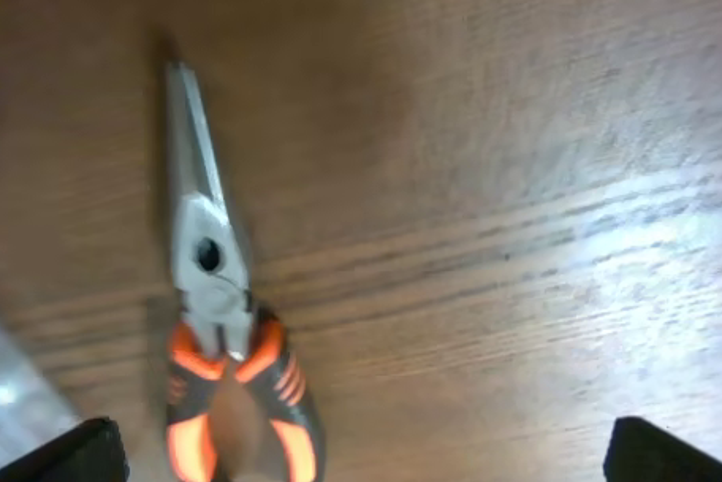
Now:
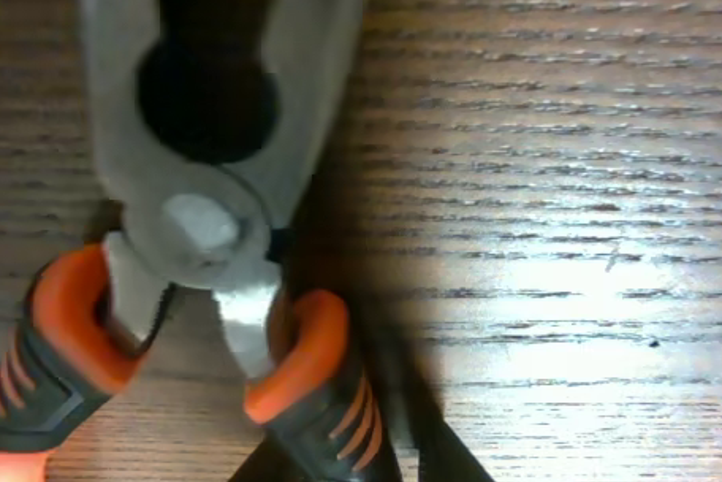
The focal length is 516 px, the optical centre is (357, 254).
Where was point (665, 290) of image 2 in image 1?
[495, 229]
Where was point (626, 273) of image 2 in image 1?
[469, 225]
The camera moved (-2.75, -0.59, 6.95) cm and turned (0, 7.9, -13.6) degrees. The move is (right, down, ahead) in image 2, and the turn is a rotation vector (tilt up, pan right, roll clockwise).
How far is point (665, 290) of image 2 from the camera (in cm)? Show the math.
Match in image 1: (495, 229)
Lens distortion: small
Corrected for the turn = (495, 229) rotated by (0, -7.9, 13.6) degrees = (424, 254)
Parallax in x = 424 − 665 = -241 px
Pixels from centre = 424 − 357 = 67 px
Depth = (focal length × move right − pixels from centre × move ahead) ÷ parallax = (516 × (-2.75) − 67 × 6.95) ÷ (-241) = (-1419 − 465.65) ÷ (-241) = -1884.65 ÷ (-241) = 7.8 cm
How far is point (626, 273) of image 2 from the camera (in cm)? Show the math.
Match in image 1: (469, 225)
Lens distortion: small
Corrected for the turn = (469, 225) rotated by (0, -7.9, 13.6) degrees = (400, 244)
Parallax in x = 400 − 626 = -226 px
Pixels from centre = 400 − 357 = 43 px
Depth = (focal length × move right − pixels from centre × move ahead) ÷ parallax = (516 × (-2.75) − 43 × 6.95) ÷ (-226) = (-1419 − 298.85) ÷ (-226) = -1717.85 ÷ (-226) = 7.6 cm
